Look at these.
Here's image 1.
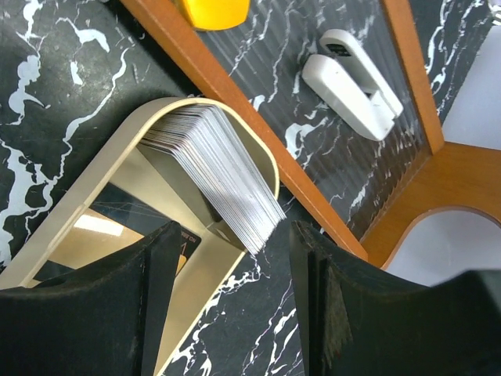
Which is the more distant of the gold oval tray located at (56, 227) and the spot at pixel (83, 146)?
spot at pixel (83, 146)
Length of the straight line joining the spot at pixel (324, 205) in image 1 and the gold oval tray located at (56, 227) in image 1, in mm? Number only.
208
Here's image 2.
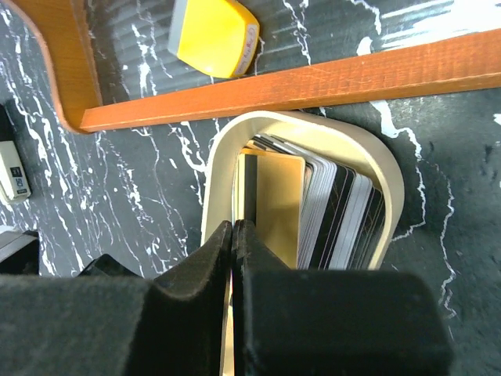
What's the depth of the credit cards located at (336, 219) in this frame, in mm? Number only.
155
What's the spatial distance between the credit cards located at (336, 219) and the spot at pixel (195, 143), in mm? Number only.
132
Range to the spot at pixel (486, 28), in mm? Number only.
127
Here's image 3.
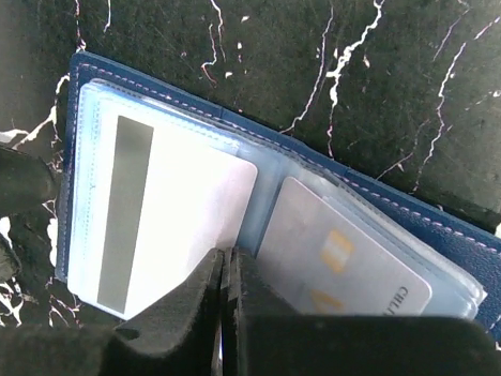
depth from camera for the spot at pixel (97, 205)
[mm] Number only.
158
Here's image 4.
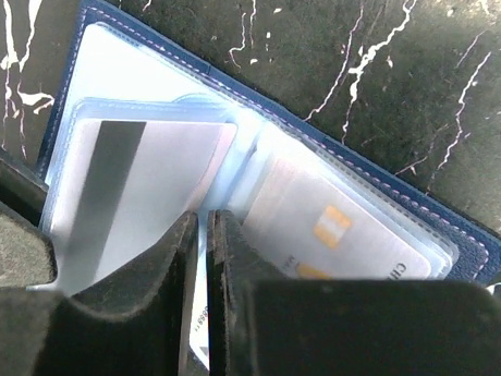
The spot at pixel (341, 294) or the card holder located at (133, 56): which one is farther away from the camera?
card holder located at (133, 56)
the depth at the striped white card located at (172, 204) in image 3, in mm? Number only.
145
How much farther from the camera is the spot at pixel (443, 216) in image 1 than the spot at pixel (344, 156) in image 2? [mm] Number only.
262
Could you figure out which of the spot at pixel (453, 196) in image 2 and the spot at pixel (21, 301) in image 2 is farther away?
spot at pixel (453, 196) in image 2
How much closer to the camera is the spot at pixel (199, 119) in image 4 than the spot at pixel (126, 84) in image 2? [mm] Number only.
148
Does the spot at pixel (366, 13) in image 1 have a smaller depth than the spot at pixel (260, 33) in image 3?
No
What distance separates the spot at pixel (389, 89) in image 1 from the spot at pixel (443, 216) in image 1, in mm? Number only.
253
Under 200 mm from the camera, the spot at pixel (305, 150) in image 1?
No
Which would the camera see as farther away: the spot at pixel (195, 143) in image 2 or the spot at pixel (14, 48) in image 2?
spot at pixel (14, 48) in image 2
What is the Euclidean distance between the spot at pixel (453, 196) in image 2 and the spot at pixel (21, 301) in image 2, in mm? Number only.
169
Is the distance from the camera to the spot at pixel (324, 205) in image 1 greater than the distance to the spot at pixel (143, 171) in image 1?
Yes
